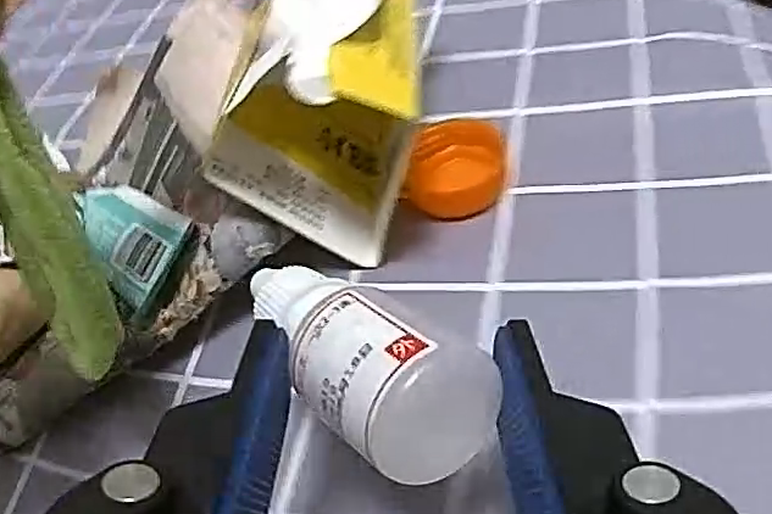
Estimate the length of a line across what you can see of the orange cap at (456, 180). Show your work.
True span ≈ 2.9 cm
Edge pixels: (456, 118), (456, 221)
Apparent span = 221 − 118 = 103 px
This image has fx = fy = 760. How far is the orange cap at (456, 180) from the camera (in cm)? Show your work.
Depth = focal length × true span ÷ apparent span = 760 × 2.9 ÷ 103 = 21.4 cm
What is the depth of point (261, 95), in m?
0.176
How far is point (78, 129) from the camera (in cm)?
29.4
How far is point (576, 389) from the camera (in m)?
0.156
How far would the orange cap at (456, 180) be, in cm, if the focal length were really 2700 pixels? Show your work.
Depth = focal length × true span ÷ apparent span = 2700 × 2.9 ÷ 103 = 76.0 cm
